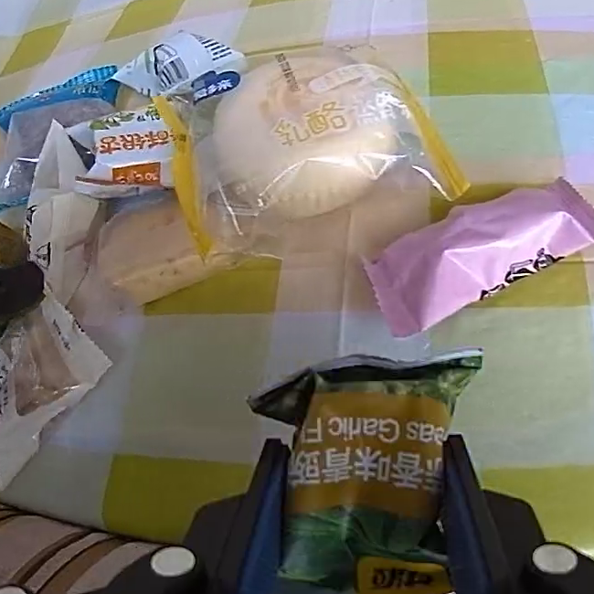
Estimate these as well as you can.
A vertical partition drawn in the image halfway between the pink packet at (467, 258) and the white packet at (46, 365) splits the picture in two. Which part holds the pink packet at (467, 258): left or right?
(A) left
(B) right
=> (B)
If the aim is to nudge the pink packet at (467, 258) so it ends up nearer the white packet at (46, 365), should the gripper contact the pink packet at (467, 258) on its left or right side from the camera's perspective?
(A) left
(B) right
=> (B)
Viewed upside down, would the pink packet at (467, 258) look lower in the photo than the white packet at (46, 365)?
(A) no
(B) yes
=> (B)
